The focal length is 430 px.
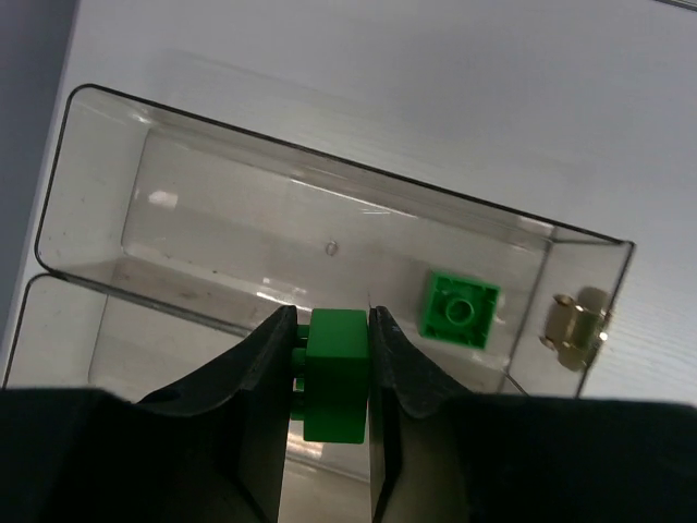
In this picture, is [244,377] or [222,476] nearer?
[222,476]

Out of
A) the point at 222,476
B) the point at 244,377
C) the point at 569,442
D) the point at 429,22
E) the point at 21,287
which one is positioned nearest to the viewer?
the point at 569,442

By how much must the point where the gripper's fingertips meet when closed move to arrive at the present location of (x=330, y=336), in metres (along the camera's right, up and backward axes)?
(0.001, -0.003, 0.023)

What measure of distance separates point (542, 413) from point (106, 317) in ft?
0.832

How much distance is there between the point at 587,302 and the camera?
179mm

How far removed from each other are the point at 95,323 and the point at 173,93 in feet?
0.439

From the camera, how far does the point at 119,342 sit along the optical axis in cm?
23.8

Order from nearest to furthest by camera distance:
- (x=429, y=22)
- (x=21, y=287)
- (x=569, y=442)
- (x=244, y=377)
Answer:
1. (x=569, y=442)
2. (x=244, y=377)
3. (x=429, y=22)
4. (x=21, y=287)

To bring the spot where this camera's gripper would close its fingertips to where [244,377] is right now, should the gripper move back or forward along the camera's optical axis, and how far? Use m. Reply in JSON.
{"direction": "back", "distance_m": 0.064}

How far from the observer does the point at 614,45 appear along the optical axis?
0.214m

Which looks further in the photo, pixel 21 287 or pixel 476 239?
pixel 21 287

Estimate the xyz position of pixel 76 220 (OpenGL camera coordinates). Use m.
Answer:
(-0.133, 0.024, -0.209)

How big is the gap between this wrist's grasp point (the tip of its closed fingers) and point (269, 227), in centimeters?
9.5

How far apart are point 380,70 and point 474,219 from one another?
92 millimetres

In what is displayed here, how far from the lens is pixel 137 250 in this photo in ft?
0.766

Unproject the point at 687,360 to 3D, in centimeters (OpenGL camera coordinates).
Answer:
(18.3, -4.9, -22.3)

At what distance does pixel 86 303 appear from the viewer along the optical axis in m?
0.234

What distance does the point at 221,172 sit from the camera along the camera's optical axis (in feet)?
0.749

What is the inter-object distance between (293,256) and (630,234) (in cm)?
17.7

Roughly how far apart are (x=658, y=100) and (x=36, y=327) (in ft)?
1.127

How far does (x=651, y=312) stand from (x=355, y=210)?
0.544ft

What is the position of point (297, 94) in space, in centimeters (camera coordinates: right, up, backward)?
(-2.4, 9.2, -22.3)

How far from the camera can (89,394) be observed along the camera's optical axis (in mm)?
36

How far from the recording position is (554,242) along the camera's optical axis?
0.222 metres

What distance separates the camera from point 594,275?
22.2 centimetres

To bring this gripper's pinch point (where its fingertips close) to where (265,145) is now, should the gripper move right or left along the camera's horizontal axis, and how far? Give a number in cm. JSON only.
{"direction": "left", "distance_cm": 3.6}
